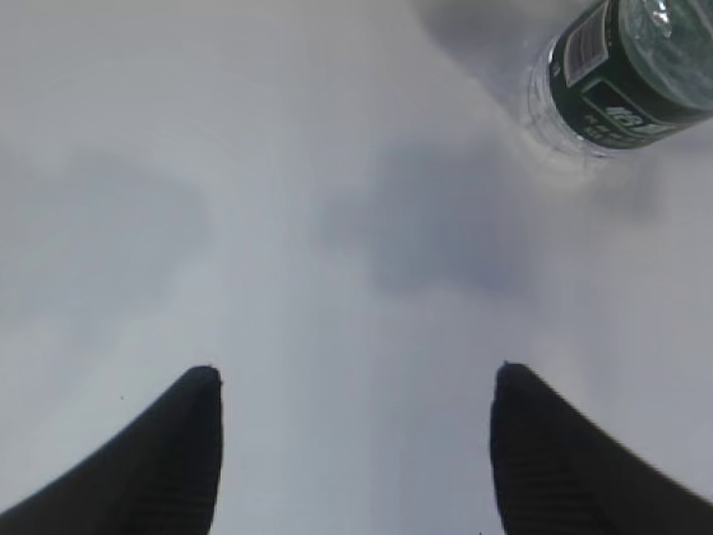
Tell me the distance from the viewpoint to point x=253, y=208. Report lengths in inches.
It's about 10.4 inches away.
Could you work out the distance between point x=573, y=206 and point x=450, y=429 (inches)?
My estimate is 4.4 inches.
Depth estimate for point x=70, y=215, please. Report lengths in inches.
Roughly 10.1 inches from the viewpoint.
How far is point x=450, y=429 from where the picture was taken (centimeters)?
About 27.2 centimeters.
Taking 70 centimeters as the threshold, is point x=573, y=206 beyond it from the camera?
Nope
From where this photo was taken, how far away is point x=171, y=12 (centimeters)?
The camera is 26.4 centimeters from point x=171, y=12.
